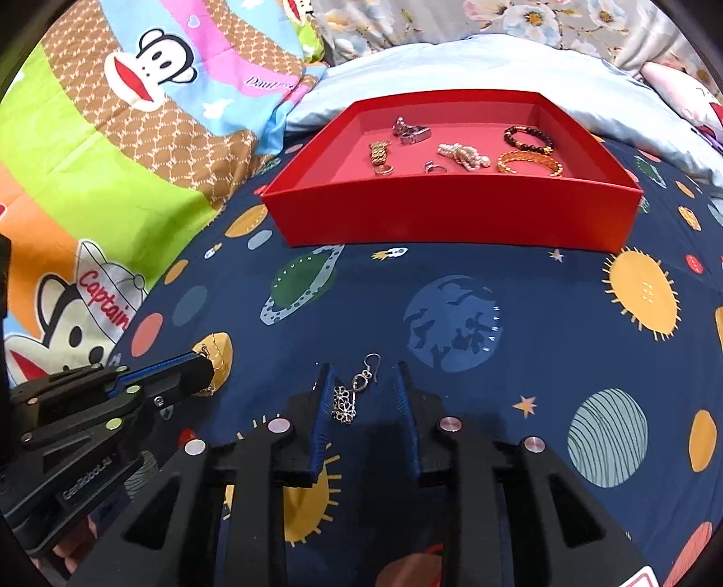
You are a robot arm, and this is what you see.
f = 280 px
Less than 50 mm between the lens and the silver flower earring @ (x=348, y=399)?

no

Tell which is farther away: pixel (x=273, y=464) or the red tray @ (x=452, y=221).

red tray @ (x=452, y=221)

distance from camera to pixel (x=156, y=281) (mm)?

263

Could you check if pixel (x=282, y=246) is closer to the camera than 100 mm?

no

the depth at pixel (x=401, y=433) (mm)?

112

